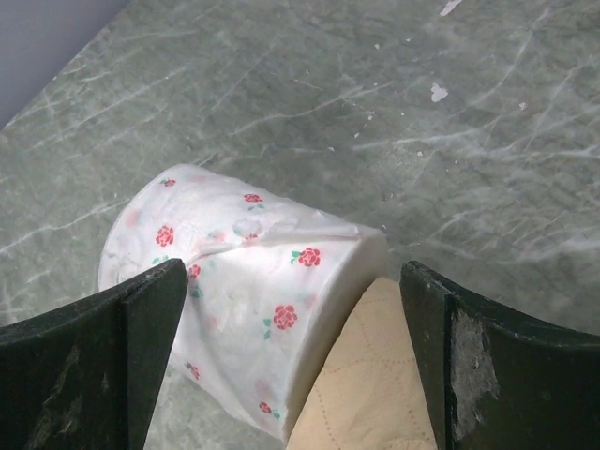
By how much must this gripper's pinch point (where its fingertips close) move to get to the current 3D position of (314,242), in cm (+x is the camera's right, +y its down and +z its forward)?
(0.6, -0.9, 0.0)

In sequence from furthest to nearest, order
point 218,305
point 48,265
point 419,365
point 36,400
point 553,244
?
point 48,265 > point 553,244 > point 218,305 > point 419,365 > point 36,400

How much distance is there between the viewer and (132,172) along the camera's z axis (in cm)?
32.3

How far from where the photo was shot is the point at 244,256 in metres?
0.151

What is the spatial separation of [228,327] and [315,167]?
0.152 meters

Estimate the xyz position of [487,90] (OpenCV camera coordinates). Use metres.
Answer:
(0.120, -0.088, 0.244)

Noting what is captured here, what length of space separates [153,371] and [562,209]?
22.6cm

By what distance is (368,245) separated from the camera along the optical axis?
15.5 cm

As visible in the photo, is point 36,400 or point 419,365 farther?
point 419,365

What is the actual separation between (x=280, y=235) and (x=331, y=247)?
0.071ft

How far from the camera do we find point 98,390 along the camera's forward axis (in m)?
0.087

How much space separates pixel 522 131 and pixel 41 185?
416 millimetres

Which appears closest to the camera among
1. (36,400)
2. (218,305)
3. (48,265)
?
(36,400)

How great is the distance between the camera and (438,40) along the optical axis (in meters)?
0.264

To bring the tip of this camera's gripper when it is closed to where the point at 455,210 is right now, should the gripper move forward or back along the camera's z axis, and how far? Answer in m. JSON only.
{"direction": "forward", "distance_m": 0.080}

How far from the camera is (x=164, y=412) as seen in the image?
0.837 feet

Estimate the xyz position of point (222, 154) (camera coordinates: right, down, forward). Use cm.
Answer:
(-6.8, -5.5, 29.7)

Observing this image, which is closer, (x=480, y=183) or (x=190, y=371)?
(x=190, y=371)

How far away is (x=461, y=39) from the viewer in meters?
0.259

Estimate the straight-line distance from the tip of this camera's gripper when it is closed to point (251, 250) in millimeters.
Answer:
20

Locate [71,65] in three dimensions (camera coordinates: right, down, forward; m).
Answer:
(-0.253, -0.169, 0.392)

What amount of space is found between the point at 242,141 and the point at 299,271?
0.594 feet

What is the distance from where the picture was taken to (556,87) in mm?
230

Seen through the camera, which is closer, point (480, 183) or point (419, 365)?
point (419, 365)

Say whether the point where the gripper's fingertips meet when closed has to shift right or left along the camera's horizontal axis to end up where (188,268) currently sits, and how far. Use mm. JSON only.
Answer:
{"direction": "left", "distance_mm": 47}

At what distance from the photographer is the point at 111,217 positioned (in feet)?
1.041

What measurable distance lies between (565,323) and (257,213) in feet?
0.574
